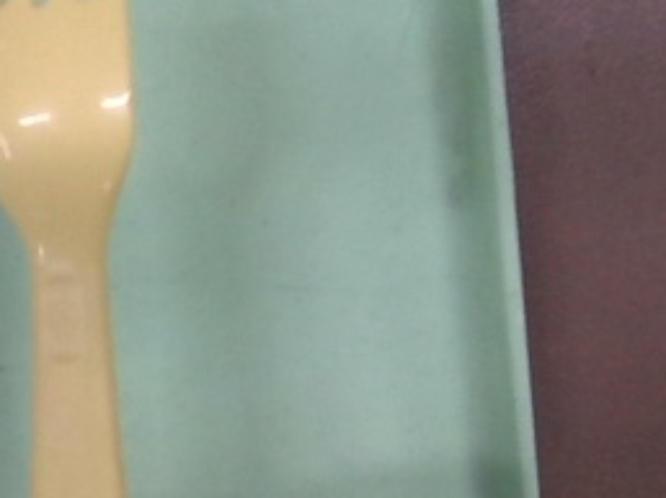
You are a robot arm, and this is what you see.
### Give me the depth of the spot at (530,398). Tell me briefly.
Somewhere near 0.191 meters.

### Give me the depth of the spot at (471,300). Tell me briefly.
Somewhere near 0.192 meters.

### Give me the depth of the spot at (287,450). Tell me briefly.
Somewhere near 0.191 meters.

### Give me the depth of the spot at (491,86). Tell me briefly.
Somewhere near 0.180 meters.

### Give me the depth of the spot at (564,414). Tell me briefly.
Somewhere near 0.201 meters.

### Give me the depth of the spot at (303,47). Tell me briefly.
Somewhere near 0.180 meters.

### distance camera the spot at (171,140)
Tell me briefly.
Depth: 0.179 meters.

